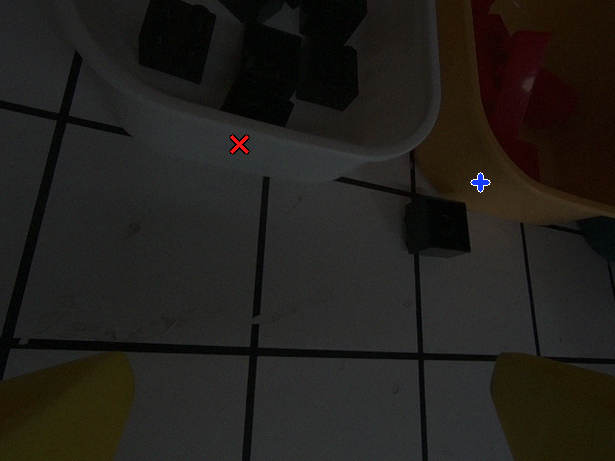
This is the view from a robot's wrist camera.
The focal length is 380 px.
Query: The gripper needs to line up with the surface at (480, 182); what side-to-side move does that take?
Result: 9.8cm to the right.
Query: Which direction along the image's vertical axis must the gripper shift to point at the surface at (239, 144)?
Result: Up.
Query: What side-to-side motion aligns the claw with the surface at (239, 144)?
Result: 2.9cm to the left.
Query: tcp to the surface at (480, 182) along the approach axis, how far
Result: 13.8cm.
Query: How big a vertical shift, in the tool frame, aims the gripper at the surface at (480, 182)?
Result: 0.2cm up.
